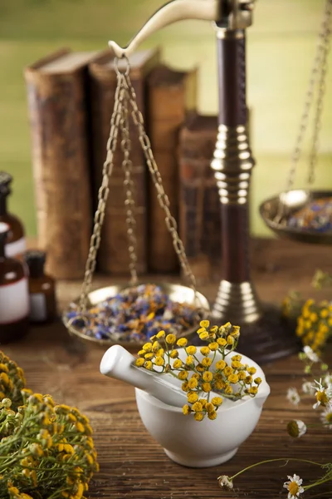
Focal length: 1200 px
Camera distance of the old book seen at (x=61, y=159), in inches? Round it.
About 46 in.
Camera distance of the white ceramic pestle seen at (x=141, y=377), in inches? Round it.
About 32 in.
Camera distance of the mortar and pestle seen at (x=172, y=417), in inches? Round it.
About 32 in.
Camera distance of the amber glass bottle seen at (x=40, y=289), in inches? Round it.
About 43 in.
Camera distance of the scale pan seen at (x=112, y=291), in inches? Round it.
About 39 in.
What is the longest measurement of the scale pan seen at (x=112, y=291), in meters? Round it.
0.12 m.
